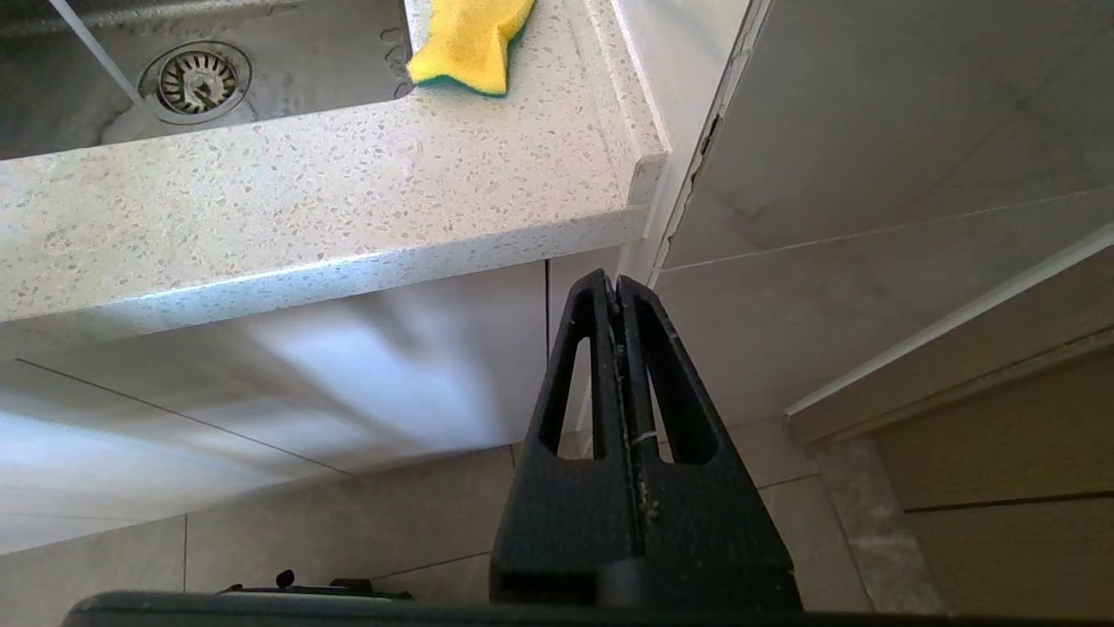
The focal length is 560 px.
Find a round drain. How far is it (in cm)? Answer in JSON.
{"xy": [195, 81], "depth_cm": 67.1}
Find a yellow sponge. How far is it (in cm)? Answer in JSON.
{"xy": [473, 24], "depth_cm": 33.6}
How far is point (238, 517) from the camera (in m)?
1.111
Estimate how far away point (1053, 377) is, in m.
0.714
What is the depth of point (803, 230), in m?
0.359
